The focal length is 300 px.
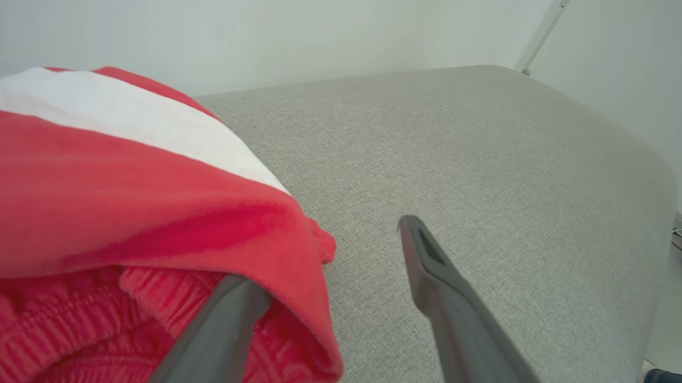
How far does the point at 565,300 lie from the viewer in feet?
0.739

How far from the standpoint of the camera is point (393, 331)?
0.566 feet

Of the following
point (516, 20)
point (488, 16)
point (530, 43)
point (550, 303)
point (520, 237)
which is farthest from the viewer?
point (530, 43)

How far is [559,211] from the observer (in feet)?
0.980

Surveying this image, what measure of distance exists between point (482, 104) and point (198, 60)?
1.241ft

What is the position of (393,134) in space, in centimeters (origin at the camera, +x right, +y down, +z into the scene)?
(5.4, -5.8, 31.3)

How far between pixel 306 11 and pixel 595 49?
0.920m

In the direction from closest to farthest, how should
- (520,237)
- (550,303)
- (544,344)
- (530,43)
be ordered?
1. (544,344)
2. (550,303)
3. (520,237)
4. (530,43)

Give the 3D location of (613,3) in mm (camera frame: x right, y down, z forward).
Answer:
(740, -512, 815)

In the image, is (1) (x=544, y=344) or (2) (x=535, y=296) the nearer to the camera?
(1) (x=544, y=344)

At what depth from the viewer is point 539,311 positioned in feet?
0.693

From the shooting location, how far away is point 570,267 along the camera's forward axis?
0.250 meters

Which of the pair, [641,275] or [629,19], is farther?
[629,19]

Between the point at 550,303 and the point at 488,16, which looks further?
the point at 488,16

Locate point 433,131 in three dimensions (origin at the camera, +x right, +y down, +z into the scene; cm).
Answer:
(10.3, -6.7, 33.9)

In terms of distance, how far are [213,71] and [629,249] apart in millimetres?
505

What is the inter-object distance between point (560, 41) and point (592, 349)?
106.9 cm

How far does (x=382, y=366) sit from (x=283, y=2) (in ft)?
1.407

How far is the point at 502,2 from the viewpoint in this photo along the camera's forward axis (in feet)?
2.373

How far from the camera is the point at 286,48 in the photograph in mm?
446

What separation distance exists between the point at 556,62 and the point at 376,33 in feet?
2.507

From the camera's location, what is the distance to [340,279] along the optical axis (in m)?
0.185

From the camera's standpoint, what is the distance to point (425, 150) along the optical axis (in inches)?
12.08
